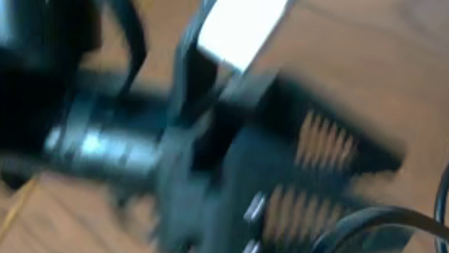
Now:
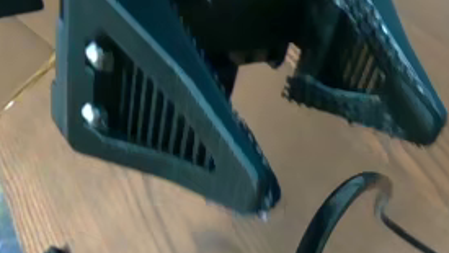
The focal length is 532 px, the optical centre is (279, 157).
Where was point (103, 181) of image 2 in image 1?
out of view
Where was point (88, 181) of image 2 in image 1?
out of view
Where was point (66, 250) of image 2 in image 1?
out of view
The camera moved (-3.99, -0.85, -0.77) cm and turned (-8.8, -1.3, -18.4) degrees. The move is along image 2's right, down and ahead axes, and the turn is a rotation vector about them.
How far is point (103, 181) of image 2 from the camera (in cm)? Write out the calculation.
Same point in image 1: out of view, so can't triangulate
Estimated depth ≈ 74.5 cm
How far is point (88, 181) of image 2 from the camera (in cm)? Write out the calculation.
Same point in image 1: out of view, so can't triangulate
Estimated depth ≈ 75.8 cm
